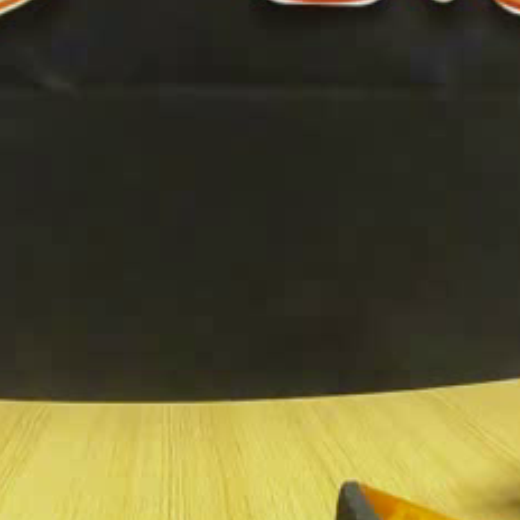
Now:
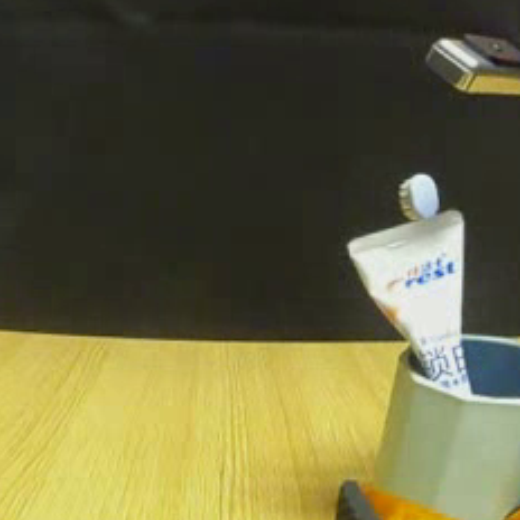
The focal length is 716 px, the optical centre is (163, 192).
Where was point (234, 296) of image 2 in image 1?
[172, 358]
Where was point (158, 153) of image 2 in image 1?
[87, 217]
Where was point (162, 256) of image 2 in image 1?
[97, 320]
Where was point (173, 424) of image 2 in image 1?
[111, 494]
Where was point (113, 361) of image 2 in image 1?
[52, 428]
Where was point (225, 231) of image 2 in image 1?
[159, 294]
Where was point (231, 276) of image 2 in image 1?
[168, 338]
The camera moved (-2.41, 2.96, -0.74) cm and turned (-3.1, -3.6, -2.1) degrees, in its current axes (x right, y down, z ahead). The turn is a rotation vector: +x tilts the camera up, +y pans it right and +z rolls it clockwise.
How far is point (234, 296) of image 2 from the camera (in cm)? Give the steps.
Same point in image 1: (172, 358)
Lens distortion: too large to triangulate
Depth ≈ 68.8 cm
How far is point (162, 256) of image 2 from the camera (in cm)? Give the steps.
Same point in image 1: (97, 320)
Lens distortion: too large to triangulate
Depth ≈ 68.2 cm
